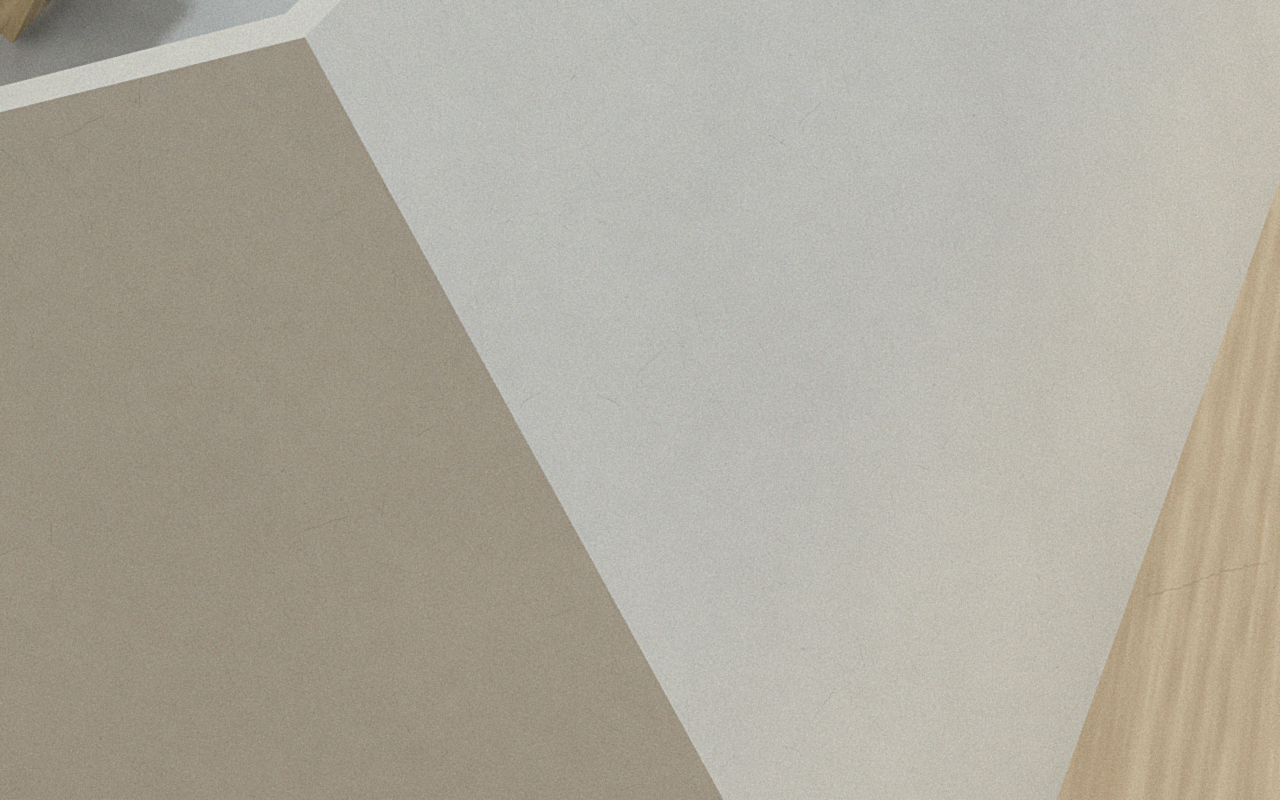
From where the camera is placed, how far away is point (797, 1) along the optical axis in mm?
302

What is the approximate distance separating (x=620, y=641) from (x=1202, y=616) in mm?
140

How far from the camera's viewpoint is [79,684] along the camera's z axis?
0.308 meters

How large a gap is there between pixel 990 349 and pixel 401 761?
11.0cm

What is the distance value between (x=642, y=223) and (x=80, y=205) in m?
0.063

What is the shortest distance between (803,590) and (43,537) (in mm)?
95

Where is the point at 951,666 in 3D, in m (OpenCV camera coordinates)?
(0.043, 0.037, 0.320)

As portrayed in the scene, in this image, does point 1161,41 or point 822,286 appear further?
point 1161,41

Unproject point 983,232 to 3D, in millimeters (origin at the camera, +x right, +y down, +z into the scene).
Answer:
(51, -25, 343)

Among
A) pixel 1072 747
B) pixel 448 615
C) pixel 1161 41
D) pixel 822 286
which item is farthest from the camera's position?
pixel 1161 41

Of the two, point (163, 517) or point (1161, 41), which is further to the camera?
point (1161, 41)

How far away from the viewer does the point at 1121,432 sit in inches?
14.95

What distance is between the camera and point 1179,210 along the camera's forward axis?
41.2 centimetres

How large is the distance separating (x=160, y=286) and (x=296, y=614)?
0.048 m

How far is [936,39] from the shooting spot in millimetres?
336

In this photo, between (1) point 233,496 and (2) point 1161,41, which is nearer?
(1) point 233,496

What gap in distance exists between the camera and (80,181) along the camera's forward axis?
245mm

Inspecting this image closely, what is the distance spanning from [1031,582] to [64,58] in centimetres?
26.5

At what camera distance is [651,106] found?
0.270 metres

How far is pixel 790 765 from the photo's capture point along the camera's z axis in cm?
28.1

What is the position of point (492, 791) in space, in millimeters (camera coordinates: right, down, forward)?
(-18, 48, 286)

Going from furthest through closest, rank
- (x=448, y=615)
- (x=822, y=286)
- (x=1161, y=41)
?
(x=1161, y=41), (x=822, y=286), (x=448, y=615)

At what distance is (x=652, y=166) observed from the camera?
0.269 metres
